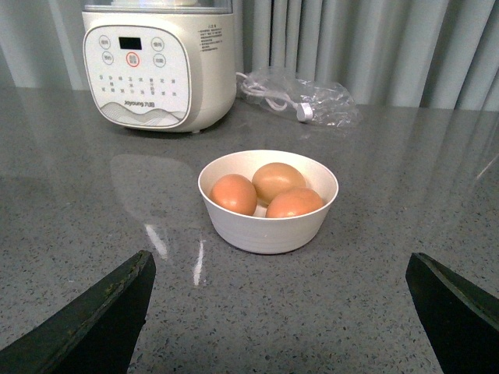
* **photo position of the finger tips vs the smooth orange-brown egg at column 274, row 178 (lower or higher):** lower
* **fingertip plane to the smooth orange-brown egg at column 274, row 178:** 0.172 metres
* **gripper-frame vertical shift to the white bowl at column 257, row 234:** down: 0.072 metres
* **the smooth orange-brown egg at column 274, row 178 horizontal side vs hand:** right
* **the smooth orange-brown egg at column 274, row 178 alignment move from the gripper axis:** right: 0.014 metres / down: 0.061 metres
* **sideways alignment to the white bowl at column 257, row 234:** left: 0.003 metres
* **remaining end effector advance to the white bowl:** 0.105 metres
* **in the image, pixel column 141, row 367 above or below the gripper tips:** below
